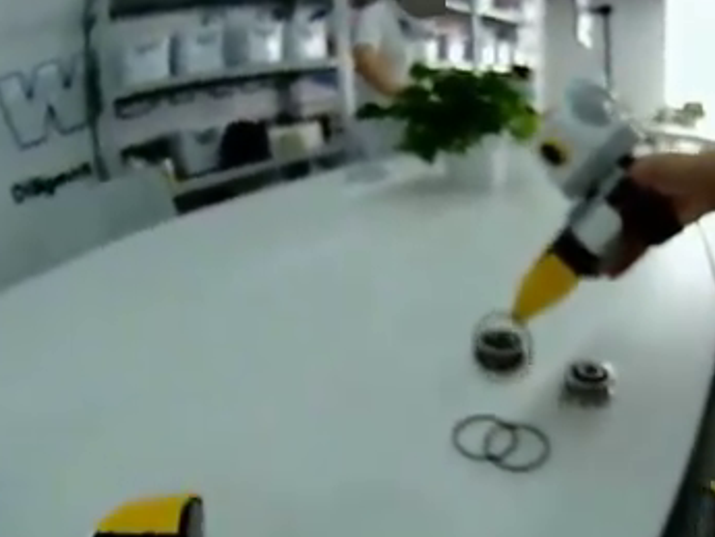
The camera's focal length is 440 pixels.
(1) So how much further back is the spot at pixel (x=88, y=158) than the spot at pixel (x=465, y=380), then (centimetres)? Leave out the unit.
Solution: 184.2
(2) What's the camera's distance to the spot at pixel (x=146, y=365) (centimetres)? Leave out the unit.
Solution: 43.8
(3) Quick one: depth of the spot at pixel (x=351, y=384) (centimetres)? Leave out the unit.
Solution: 36.5
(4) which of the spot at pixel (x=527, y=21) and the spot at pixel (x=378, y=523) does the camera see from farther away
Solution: spot at pixel (x=527, y=21)
